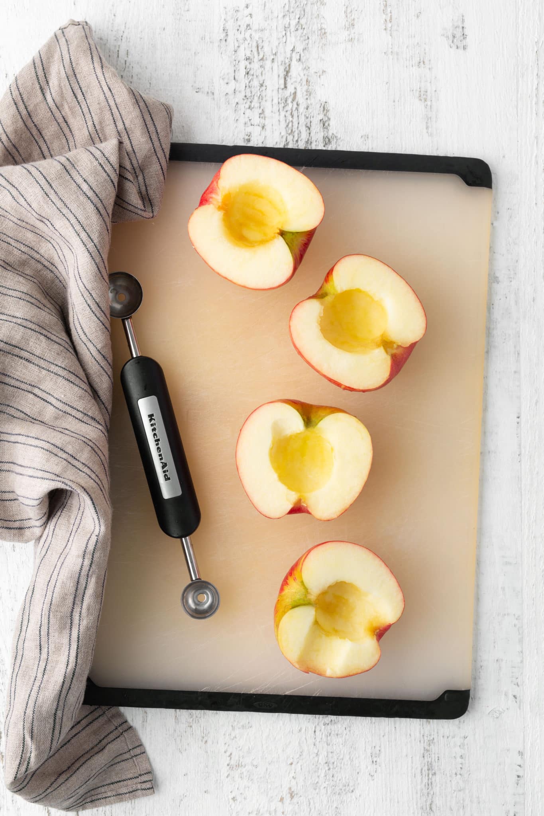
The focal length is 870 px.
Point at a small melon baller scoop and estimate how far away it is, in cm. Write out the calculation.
Pixel: (161, 446)
Endpoints: (116, 272), (205, 617)
Size in the image = sqrt((205 - 116)^2 + (617 - 272)^2) = 356 px
Physical size: about 21.6 cm
Depth = focal length * physical size / size in the image = 870 * 21.6 / 356 = 52.8 cm
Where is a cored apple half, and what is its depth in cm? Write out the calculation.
Pixel: (255, 220)
Endpoints: (224, 276), (288, 165)
Size in the image = sqrt((288 - 224)^2 + (276 - 165)^2) = 128 px
Physical size: about 7.6 cm
Depth = focal length * physical size / size in the image = 870 * 7.6 / 128 = 51.7 cm
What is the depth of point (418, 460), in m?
0.55
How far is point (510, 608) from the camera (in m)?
0.56
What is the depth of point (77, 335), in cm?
52.5
